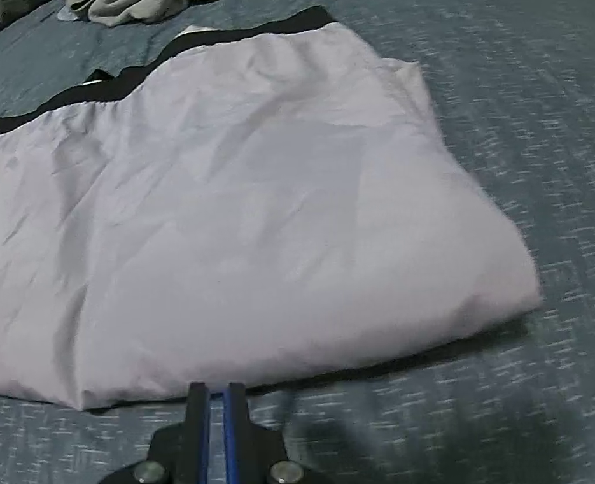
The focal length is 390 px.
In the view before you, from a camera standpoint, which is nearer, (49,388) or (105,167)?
(49,388)

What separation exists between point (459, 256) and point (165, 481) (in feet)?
0.45

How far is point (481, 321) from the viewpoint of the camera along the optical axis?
151 mm

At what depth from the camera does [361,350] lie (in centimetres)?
16.4

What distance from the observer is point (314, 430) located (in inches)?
6.83

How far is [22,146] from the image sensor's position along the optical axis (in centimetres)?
31.3

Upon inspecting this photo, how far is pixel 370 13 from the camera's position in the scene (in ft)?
1.21

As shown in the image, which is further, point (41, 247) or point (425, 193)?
point (41, 247)

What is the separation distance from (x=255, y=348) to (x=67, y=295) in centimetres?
13.6

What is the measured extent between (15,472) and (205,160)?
24.7cm

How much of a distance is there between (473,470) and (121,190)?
0.877ft

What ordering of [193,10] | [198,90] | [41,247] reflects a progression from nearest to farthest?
1. [41,247]
2. [198,90]
3. [193,10]

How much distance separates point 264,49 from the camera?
11.65 inches

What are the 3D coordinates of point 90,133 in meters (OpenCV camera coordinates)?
(-0.182, -0.105, 0.312)

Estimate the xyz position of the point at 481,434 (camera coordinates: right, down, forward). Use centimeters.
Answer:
(9.1, 8.3, 15.4)

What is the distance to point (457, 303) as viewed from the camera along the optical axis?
15.1 centimetres

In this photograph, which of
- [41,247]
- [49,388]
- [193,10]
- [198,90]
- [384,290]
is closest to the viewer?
[384,290]

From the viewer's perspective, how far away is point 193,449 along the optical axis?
80mm

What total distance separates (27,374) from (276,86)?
26.3 cm

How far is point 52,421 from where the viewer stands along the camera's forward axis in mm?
196

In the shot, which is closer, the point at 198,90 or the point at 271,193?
the point at 271,193

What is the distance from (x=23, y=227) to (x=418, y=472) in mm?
314

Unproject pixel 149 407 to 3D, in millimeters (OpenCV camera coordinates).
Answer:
(-81, 92, 193)
